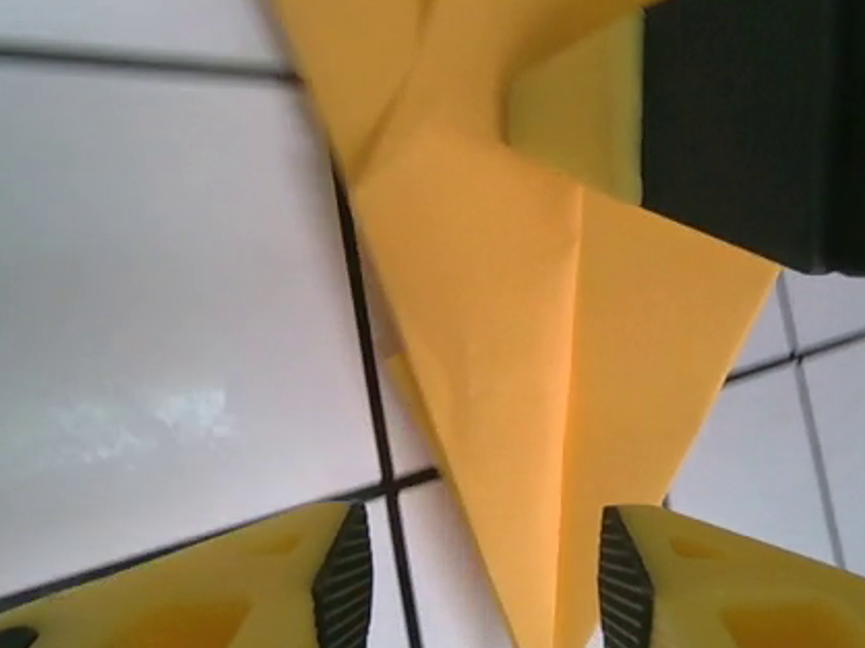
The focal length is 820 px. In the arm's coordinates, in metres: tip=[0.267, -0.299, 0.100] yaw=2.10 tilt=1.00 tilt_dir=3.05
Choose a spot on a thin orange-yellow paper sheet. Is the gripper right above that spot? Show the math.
Thin orange-yellow paper sheet: at (572, 326)
Spot straight below the gripper: (171, 517)
Error right in the picture ≈ 0.070 m
Error up in the picture ≈ 0.041 m
Picture right, in the arm's axes = (cos(yaw), sin(yaw)) = (cos(2.10), sin(2.10)) = (-0.505, 0.863)
Picture up, in the arm's axes = (-sin(yaw), cos(yaw)) = (-0.863, -0.505)
Move = error right * picture right + error up * picture up = 0.070 * (-0.505, 0.863) + 0.041 * (-0.863, -0.505) = (-0.071, 0.040) m
New position = tip + move = (0.267, -0.299) + (-0.071, 0.040) = (0.196, -0.259) m
Length of the move = sqrt((-0.071)^2 + 0.040^2) = 0.081 m
Lined up (within 0.02 m)? 0.081 >= 0.02, so no
